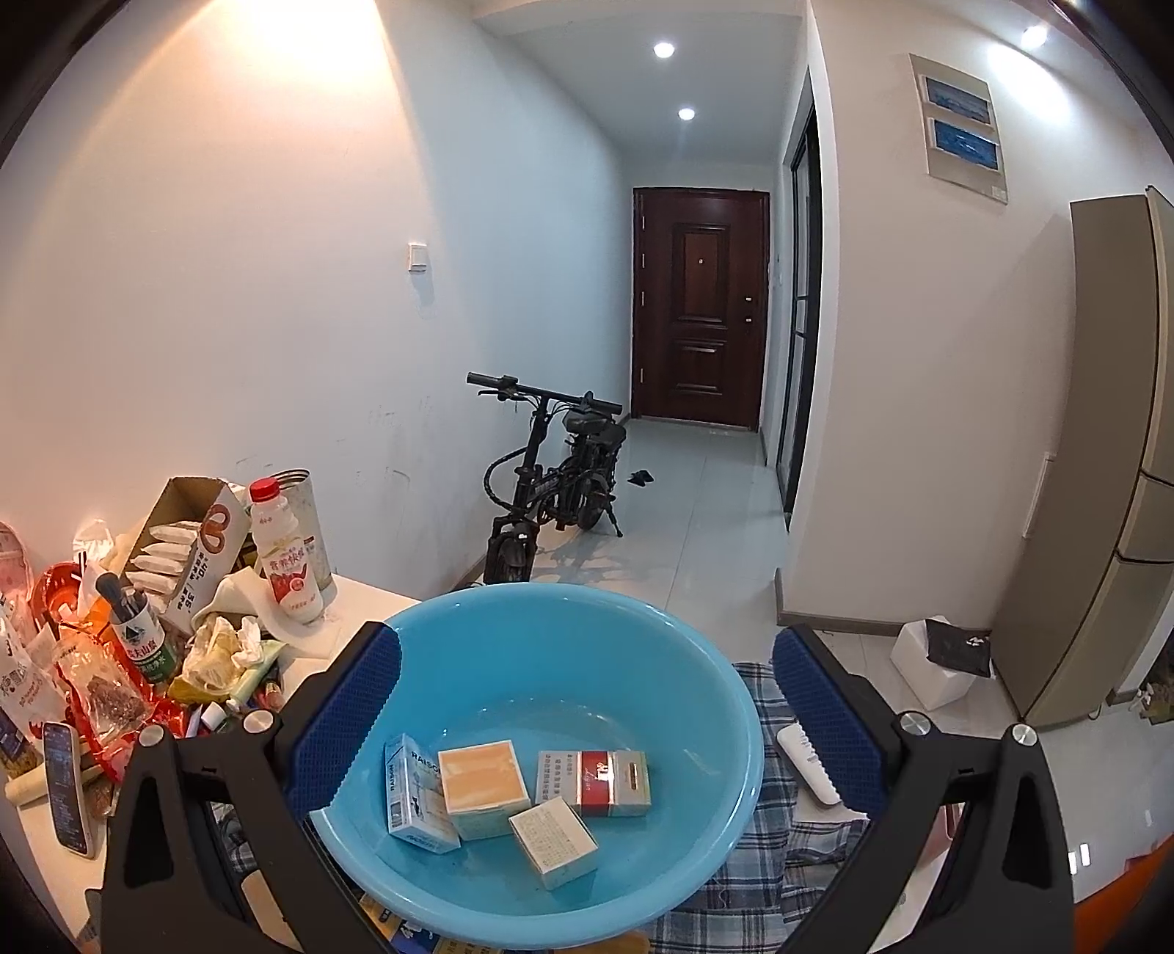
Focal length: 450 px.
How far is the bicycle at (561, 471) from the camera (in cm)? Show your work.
Actual size ≈ 58.5 cm
Endpoints: (484, 478), (614, 467)
Apparent size = sqrt((614 - 484)^2 + (478 - 467)^2) = 130 px
Distance from the camera = focal length * actual size / apparent size = 450 * 58.5 / 130 = 202.5 cm
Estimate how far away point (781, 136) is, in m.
2.102
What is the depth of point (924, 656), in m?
1.074
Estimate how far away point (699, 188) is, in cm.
306.8
